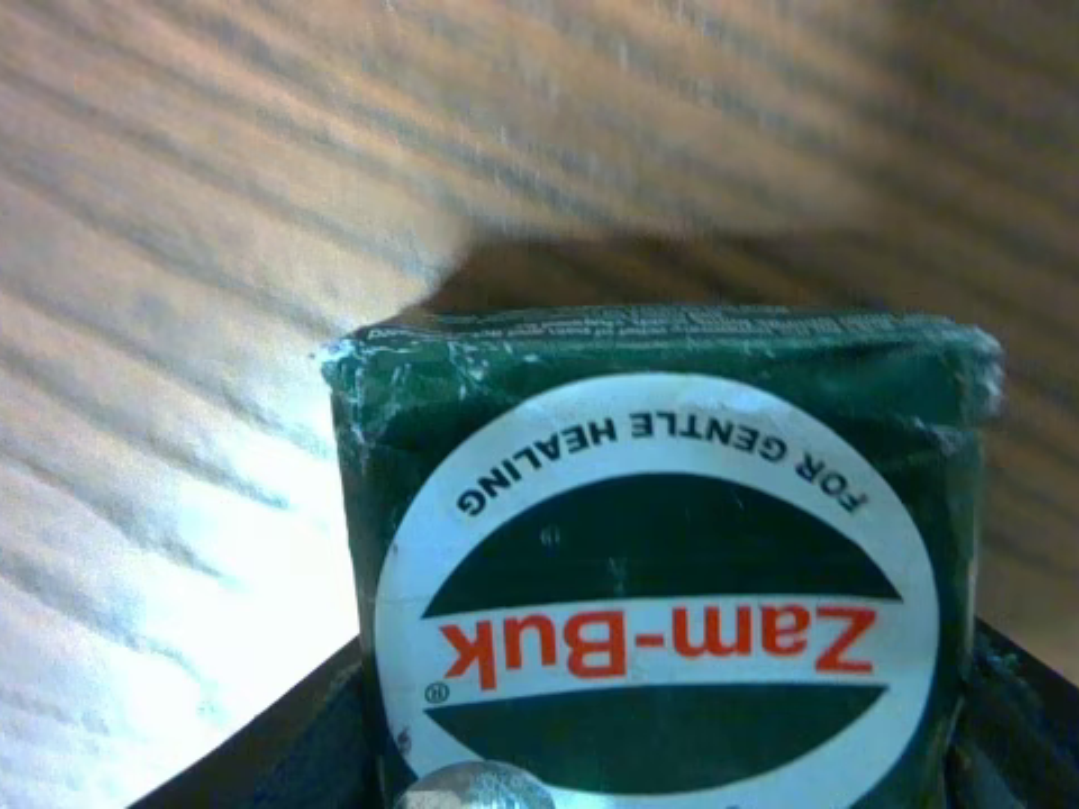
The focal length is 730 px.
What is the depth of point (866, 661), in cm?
6.8
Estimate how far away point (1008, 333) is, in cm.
9.2
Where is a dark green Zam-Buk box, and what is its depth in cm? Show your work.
Pixel: (662, 484)
Edges: (354, 558), (974, 558)
Span in the image = 974 − 354 = 620 px
Physical span ≈ 5.8 cm
Depth = focal length × physical span / span in the image = 730 × 5.8 / 620 = 6.8 cm
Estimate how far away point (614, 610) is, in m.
0.07
